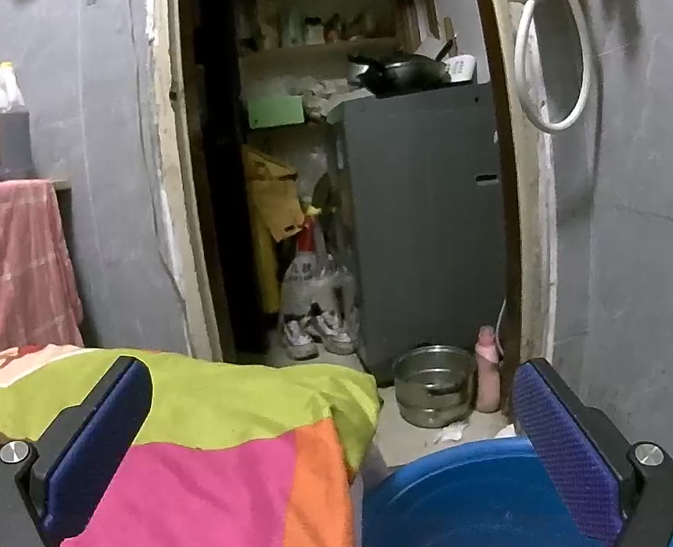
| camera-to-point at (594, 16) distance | 59.0 centimeters |
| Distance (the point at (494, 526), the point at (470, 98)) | 104.6 centimeters |
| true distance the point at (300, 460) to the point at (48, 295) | 60.6 centimeters |
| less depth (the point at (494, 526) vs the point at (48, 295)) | the point at (494, 526) |
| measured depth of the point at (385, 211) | 113.2 centimeters |
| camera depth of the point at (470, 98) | 108.7 centimeters |
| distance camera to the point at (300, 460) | 24.4 centimeters |
